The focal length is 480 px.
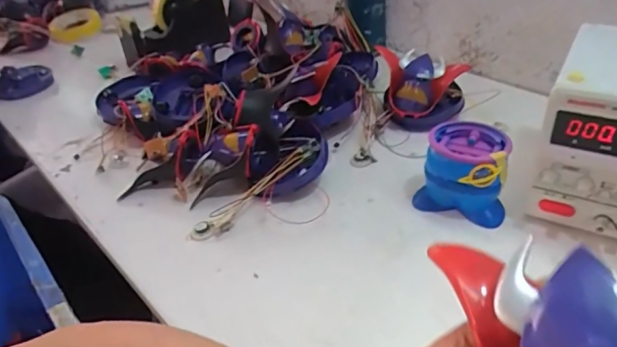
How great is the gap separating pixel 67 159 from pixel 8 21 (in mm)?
440

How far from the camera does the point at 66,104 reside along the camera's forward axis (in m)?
0.799

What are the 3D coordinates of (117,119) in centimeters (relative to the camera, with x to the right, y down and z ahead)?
(-27.2, -7.8, 68.5)

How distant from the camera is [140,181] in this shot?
1.948 ft

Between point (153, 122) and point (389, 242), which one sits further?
point (153, 122)

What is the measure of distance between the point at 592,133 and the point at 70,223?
891 millimetres

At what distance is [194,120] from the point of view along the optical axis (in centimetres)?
61.3

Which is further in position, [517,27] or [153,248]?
[517,27]

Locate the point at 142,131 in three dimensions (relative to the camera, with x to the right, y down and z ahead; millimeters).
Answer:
(-230, -58, 663)

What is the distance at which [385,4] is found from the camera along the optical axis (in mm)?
828

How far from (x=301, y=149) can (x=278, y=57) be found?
186mm

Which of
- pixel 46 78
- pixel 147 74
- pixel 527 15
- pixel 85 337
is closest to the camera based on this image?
pixel 85 337

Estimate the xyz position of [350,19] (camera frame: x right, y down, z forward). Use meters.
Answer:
(0.072, -0.268, 0.830)

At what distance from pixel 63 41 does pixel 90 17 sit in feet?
0.288

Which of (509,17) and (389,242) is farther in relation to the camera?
(509,17)

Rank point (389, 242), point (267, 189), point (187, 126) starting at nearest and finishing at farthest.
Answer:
point (389, 242), point (267, 189), point (187, 126)

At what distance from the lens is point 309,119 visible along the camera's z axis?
63.3 cm

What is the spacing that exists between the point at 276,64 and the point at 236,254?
31.2 cm

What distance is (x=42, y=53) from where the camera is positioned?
100.1 centimetres

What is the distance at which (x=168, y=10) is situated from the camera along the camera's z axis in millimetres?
903

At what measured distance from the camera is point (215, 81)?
2.169 ft

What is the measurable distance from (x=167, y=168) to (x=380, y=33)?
0.460 metres

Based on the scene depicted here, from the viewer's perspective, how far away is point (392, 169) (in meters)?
0.593
